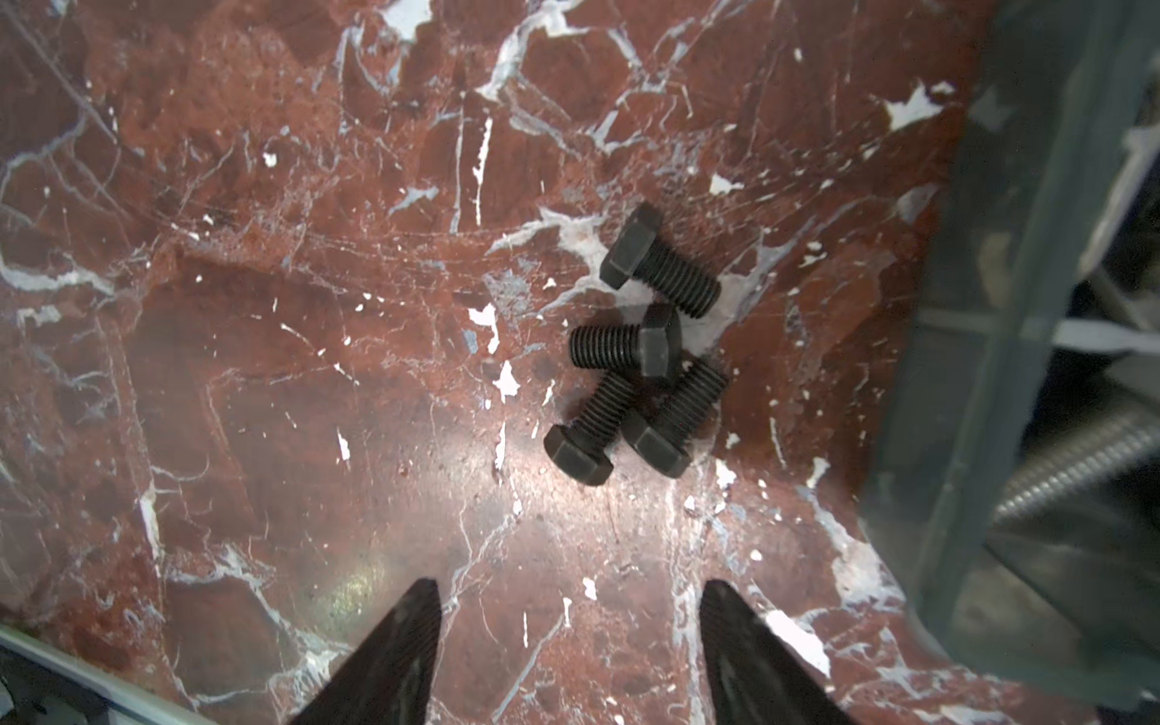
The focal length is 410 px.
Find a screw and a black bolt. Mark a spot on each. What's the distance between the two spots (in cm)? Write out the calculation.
Screw: pixel (638, 258), depth ≈ 11.4 cm
Black bolt: pixel (658, 436), depth ≈ 12.1 cm
Offset across the image ≈ 4.8 cm
Depth offset = 12.1 - 11.4 = 0.7 cm
Distance = √(offset across the image² + depth offset²) = √(4.8² + 0.7²) = 4.9 cm
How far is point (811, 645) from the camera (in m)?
0.14
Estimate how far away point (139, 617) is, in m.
0.24
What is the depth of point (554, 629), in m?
0.17
